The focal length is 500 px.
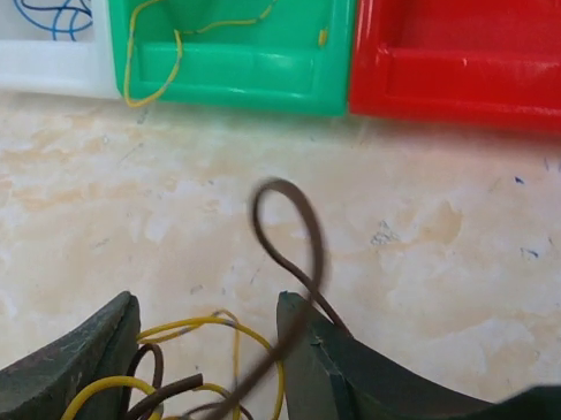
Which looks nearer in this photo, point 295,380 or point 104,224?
point 295,380

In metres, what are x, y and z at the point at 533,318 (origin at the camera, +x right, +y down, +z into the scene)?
(0.096, 0.041, 0.199)

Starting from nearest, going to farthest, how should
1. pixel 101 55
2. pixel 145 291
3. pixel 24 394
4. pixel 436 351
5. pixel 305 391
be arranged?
pixel 24 394
pixel 305 391
pixel 436 351
pixel 145 291
pixel 101 55

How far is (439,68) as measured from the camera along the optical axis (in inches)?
8.25

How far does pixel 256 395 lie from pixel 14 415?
0.156m

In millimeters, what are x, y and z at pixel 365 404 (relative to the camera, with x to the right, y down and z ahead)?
(12, 27, 69)

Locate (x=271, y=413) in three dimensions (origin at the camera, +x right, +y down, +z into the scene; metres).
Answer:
(-0.004, 0.082, 0.197)

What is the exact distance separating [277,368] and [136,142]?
152 millimetres

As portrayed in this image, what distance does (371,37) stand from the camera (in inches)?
8.28

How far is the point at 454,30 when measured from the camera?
27.2 cm

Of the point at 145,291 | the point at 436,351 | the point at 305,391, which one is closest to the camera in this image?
the point at 305,391

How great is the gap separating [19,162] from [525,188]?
0.274 meters

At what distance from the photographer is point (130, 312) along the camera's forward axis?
0.124 metres

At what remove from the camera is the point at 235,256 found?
0.234m

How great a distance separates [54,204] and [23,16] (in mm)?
136

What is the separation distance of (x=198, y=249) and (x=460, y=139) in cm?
13.3

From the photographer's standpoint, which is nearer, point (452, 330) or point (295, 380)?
point (295, 380)

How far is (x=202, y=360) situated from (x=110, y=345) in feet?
0.389

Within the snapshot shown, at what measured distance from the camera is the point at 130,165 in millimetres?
273

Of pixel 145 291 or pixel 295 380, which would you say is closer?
pixel 295 380

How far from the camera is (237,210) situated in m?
0.246

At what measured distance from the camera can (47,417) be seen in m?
0.063

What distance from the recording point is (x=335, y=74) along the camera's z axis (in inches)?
8.70
